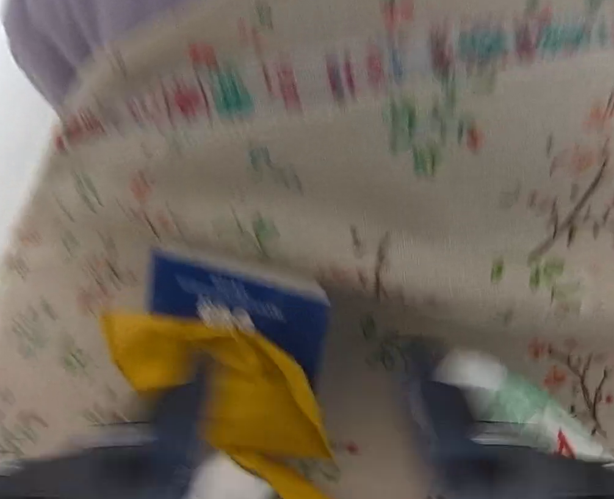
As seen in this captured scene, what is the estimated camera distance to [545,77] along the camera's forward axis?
88 mm

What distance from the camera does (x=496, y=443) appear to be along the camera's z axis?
0.232 feet

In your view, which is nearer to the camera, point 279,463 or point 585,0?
point 585,0

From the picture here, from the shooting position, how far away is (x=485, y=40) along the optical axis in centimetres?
9.1

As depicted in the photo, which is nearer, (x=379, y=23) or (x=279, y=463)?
(x=379, y=23)

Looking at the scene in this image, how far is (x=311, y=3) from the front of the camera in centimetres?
10.3

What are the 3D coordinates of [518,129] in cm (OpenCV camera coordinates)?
(6.0, -3.3, 9.9)

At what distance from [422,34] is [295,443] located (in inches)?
6.24

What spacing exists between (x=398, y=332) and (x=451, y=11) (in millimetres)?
132

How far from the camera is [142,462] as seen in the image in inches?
2.81

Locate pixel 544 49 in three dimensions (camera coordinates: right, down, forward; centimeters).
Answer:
(6.3, -5.2, 8.4)

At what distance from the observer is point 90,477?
2.53 inches

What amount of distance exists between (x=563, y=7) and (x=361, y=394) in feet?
0.55

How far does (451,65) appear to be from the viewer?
9.8 cm

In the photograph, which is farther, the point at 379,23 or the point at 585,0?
the point at 379,23

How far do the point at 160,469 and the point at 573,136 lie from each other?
13.3 cm

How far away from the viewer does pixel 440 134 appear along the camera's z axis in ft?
0.36
